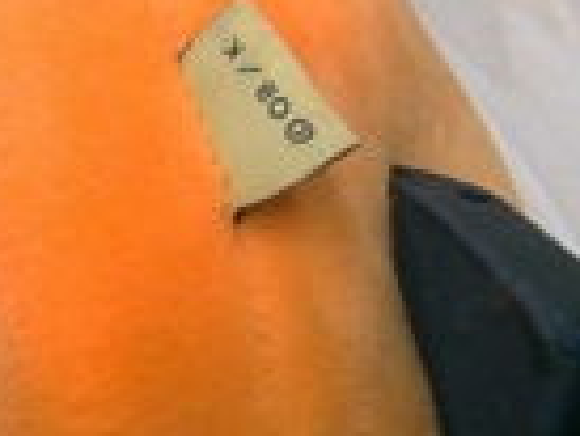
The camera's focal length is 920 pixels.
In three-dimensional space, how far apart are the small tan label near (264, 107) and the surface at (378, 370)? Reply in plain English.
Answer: approx 1in
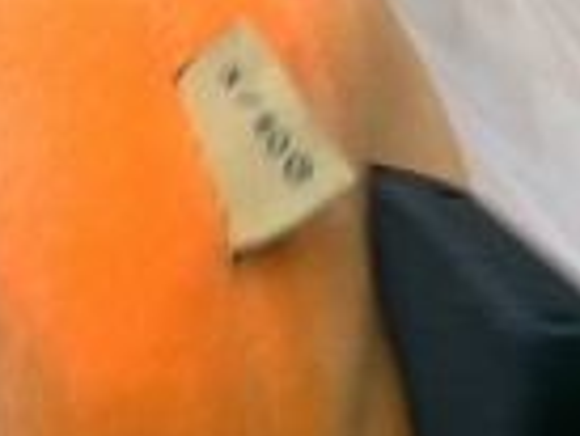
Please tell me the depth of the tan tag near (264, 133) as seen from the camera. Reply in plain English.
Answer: 3in, roughly.
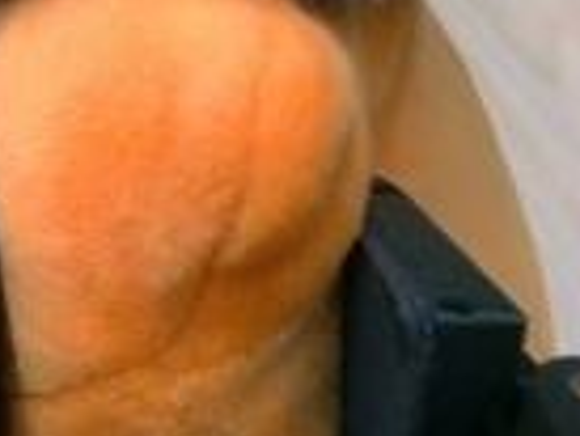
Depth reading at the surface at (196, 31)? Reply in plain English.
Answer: Around 4in.
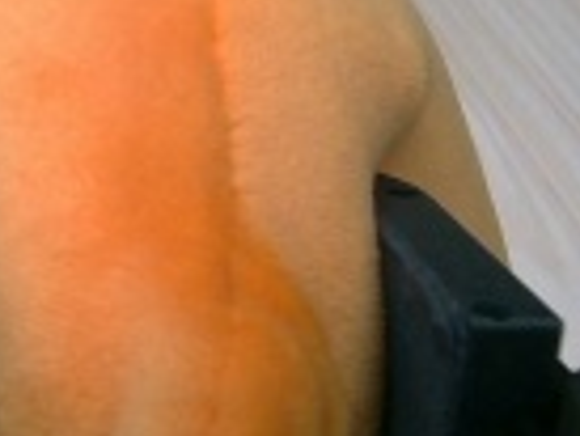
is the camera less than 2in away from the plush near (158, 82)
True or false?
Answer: False.
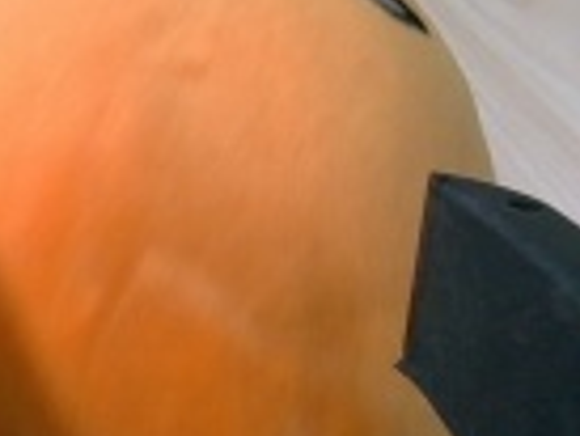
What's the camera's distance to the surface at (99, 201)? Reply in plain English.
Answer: Looks like 5in.
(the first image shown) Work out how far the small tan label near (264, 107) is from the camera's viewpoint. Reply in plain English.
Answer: The small tan label near (264, 107) sits about 3in away.
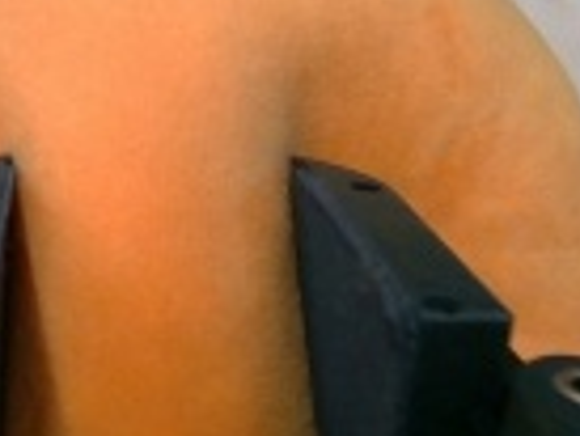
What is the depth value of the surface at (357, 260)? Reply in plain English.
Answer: 3in from the camera.
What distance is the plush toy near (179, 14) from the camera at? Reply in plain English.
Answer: I'd estimate 4in.
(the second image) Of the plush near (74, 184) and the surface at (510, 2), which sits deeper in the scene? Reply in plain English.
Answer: The surface at (510, 2) lies farther out.
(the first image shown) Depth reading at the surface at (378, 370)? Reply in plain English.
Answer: 3in.
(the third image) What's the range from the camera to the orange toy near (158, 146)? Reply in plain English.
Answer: It's about 3in away.
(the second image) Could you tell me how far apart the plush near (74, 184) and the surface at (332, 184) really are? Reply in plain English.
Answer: They're about 1in apart.
